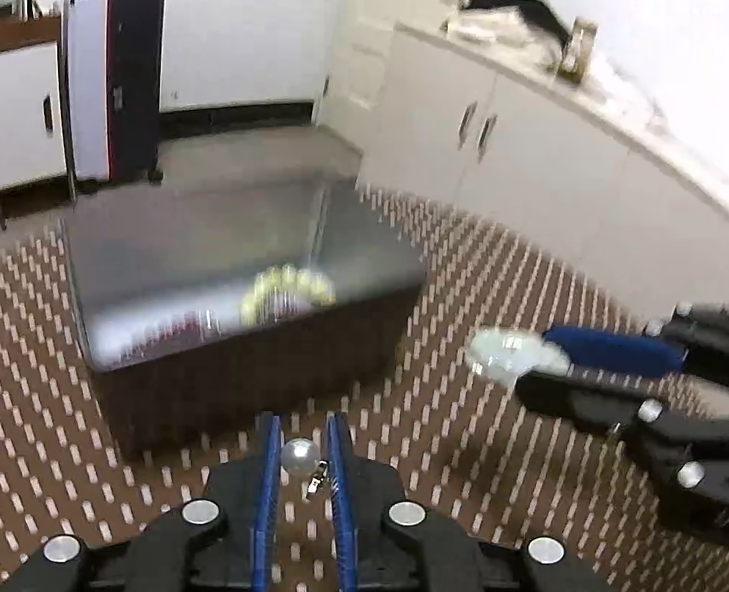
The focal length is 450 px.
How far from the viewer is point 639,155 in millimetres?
780

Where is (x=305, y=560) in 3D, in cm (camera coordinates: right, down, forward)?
(-1.9, 9.9, 14.9)

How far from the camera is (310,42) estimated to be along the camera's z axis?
7.019ft

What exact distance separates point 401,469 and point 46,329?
190 mm

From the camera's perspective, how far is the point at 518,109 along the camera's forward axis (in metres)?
0.979

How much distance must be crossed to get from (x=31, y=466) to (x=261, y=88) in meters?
2.375

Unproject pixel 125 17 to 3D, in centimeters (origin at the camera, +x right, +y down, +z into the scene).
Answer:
(-72.0, -90.9, 110.4)

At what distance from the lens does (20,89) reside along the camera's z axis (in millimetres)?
965

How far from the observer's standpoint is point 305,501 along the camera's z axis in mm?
169

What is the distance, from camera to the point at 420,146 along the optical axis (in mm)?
1260

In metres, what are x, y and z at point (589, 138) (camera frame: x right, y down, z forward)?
(0.495, -0.341, 0.863)

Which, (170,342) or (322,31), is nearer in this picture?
(170,342)

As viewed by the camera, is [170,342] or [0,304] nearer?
[170,342]

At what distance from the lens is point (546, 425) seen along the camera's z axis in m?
0.231

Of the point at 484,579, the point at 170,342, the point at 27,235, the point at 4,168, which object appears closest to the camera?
the point at 484,579

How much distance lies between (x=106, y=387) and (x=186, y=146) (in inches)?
81.36

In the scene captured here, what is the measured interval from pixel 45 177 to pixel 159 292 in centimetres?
149.7

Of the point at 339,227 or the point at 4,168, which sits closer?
the point at 339,227

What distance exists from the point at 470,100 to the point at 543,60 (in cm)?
32.4

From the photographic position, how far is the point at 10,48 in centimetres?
86.2

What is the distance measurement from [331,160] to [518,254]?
1.873 meters

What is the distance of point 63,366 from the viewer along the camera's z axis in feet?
0.594

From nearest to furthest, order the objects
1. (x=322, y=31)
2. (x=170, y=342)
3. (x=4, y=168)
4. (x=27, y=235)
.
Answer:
(x=170, y=342) < (x=4, y=168) < (x=27, y=235) < (x=322, y=31)
